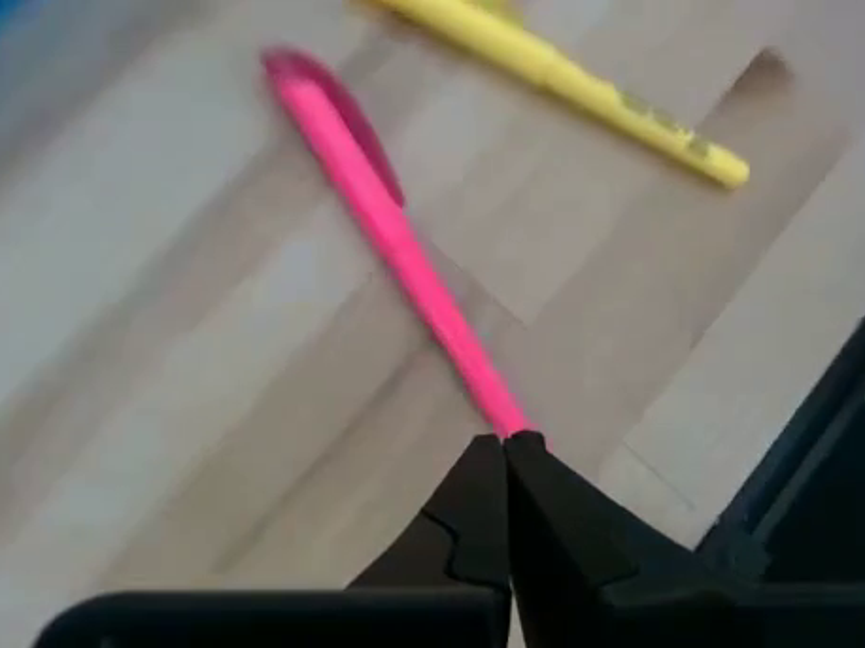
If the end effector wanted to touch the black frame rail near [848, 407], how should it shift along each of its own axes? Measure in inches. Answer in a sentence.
It's 5.4 inches to the right, 1.6 inches down and 4.0 inches forward.

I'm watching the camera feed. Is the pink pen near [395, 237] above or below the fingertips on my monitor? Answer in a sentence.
In the photo, the pink pen near [395, 237] is above the fingertips.

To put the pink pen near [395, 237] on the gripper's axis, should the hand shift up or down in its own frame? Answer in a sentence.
To aim directly at the pink pen near [395, 237], the end effector must shift, in its own frame, up.

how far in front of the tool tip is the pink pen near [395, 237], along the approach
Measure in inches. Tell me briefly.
Approx. 3.2 inches.

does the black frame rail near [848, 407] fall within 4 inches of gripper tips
No

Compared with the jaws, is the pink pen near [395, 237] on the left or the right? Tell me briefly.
The pink pen near [395, 237]? left.

